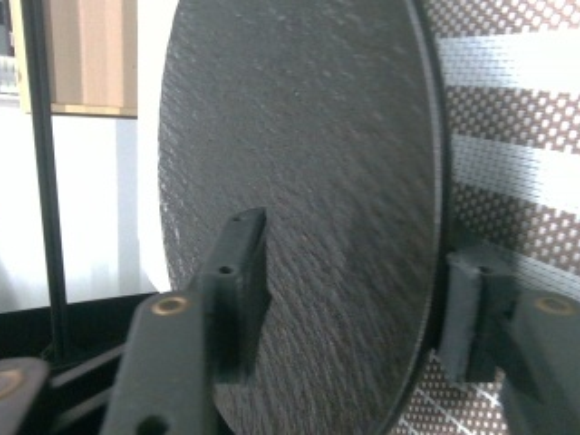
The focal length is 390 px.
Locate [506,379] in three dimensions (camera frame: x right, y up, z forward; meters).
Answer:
(0.037, -0.028, 0.066)

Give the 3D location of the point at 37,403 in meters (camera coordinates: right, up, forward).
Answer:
(-0.034, -0.025, 0.054)

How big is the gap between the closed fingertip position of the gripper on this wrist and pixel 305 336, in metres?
0.043

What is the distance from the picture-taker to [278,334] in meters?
0.157

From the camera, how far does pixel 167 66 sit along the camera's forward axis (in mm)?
216

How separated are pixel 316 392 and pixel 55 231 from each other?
3.587 ft

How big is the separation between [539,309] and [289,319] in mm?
100

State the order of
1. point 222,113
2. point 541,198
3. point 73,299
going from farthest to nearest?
point 73,299
point 222,113
point 541,198

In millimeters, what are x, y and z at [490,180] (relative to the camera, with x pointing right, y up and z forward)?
(46, 9, 89)

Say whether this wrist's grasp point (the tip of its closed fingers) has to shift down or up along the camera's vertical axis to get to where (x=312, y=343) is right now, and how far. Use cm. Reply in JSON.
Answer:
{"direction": "down", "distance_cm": 3.5}

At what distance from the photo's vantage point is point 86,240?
134.7cm

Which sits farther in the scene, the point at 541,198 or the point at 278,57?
the point at 278,57

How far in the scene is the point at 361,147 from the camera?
0.107 meters

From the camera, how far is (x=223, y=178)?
0.192m

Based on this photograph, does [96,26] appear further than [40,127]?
Yes

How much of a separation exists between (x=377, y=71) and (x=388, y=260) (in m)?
0.046

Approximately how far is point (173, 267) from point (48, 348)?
1218 mm

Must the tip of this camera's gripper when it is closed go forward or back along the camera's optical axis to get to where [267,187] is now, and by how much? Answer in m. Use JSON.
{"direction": "forward", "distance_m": 0.049}

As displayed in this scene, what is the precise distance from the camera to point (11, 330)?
3.810 feet

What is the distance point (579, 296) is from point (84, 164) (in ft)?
4.637

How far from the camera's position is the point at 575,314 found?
0.211 feet

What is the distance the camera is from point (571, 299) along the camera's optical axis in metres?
0.072

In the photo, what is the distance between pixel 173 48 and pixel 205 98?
0.125 feet

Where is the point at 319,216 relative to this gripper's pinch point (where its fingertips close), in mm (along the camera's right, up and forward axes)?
(-2, 8, 18)

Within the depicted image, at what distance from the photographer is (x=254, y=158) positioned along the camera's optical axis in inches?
6.64

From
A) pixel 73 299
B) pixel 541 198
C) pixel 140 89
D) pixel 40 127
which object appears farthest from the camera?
pixel 73 299

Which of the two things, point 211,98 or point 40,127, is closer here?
point 211,98
